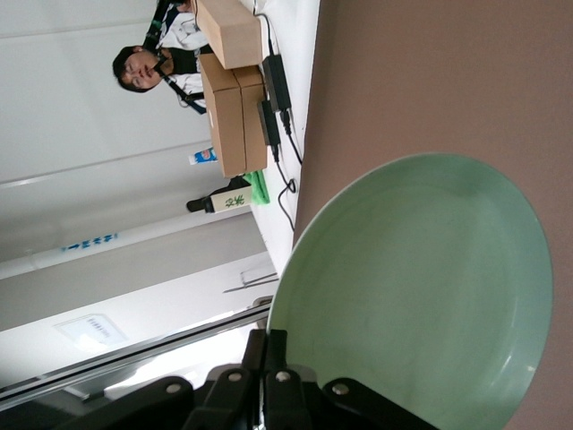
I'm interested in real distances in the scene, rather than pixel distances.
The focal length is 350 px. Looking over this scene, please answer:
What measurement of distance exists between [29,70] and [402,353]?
7.831ft

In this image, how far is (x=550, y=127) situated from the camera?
0.738 ft

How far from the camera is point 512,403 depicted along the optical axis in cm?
18.2

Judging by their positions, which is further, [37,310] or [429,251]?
[37,310]

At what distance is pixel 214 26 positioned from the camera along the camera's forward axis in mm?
777

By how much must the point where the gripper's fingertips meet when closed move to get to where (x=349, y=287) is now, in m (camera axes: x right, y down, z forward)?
(0.041, -0.028, 0.011)

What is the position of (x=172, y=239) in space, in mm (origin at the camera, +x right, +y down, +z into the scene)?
(-953, 169, 2826)

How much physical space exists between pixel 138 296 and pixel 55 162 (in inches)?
43.34

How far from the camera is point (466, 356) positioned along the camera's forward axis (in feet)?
0.620

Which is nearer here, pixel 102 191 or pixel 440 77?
pixel 440 77

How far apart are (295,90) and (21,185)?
7.811ft

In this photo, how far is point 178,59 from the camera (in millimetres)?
1507

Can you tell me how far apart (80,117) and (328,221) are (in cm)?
242.1

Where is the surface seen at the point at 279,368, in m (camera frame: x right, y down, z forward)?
(-0.003, 0.054, 0.124)

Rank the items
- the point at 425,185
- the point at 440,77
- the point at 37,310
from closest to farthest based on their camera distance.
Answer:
the point at 425,185, the point at 440,77, the point at 37,310

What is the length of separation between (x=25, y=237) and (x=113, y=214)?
2.032 ft

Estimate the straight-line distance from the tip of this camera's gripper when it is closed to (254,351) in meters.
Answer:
0.028

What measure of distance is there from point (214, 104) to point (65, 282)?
2.352 metres

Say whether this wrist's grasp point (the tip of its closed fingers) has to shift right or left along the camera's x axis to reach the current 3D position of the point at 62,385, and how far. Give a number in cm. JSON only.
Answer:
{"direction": "left", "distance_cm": 68.4}

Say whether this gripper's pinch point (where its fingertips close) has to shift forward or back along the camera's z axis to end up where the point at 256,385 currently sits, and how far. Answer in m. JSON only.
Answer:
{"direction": "back", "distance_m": 0.041}

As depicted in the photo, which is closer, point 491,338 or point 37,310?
point 491,338

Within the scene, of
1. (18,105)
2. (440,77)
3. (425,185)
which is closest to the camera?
(425,185)

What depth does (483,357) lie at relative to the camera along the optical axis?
0.620 ft

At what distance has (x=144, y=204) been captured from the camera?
8.779 feet

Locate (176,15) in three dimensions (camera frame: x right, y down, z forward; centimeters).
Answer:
(-47.3, -85.4, 144.6)

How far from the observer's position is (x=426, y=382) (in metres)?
0.187

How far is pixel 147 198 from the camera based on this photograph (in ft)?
8.694
